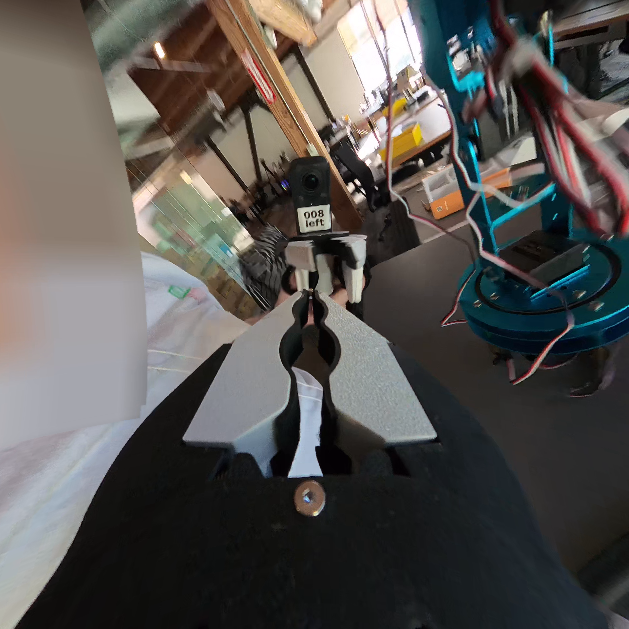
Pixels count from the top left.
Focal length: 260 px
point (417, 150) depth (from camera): 189.6cm
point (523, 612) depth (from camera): 3.8cm
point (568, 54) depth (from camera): 251.2cm
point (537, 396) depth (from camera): 22.6cm
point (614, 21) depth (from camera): 149.1cm
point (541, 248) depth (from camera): 20.4cm
